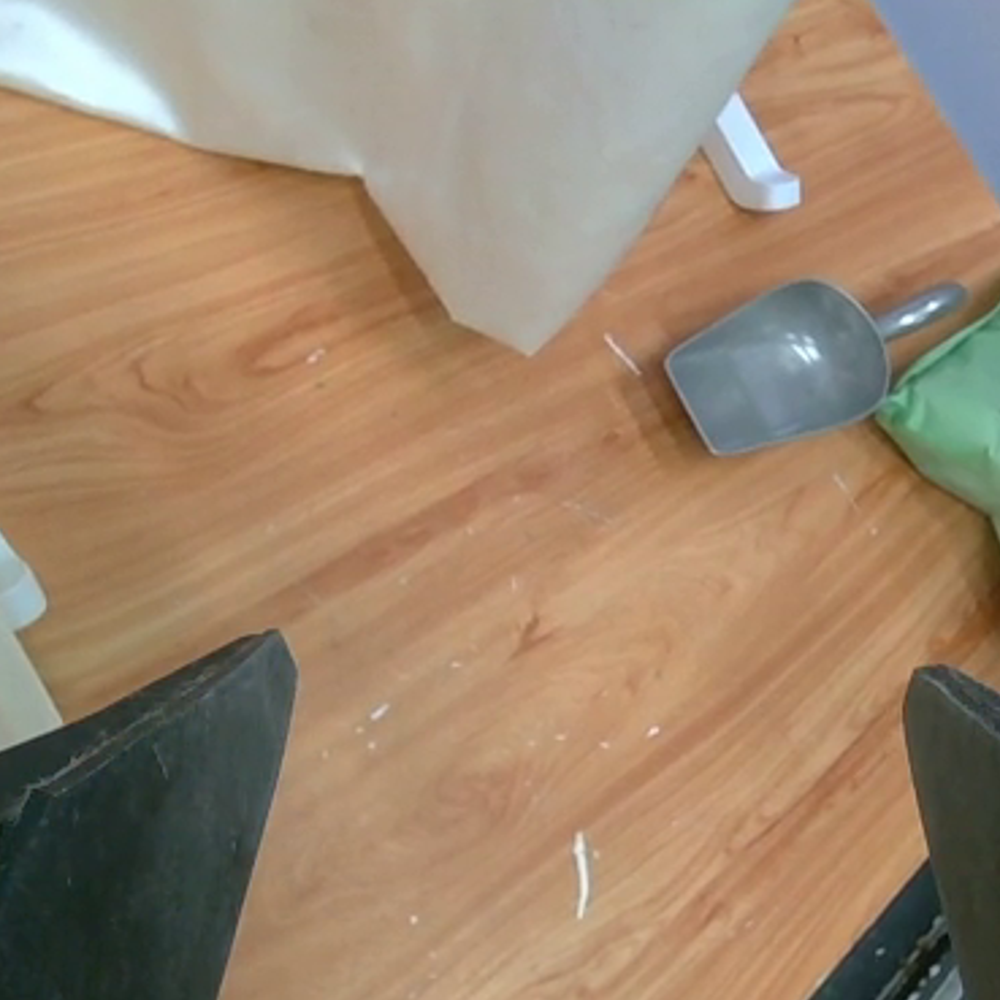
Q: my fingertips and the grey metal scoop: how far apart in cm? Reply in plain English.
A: The distance from the fingertips to the grey metal scoop is 42 cm.
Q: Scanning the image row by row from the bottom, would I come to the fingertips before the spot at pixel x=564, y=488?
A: Yes.
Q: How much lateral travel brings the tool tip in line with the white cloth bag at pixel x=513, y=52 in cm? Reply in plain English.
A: The TCP must translate sideways to align with the white cloth bag, by 3 cm left.
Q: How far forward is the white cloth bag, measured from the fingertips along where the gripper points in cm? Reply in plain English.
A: For the fingertips to be even with the white cloth bag, the arm must advance 27 cm.
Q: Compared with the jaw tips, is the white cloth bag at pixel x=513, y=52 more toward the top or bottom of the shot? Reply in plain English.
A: The white cloth bag at pixel x=513, y=52 is nearer the top of the shot than the jaw tips.
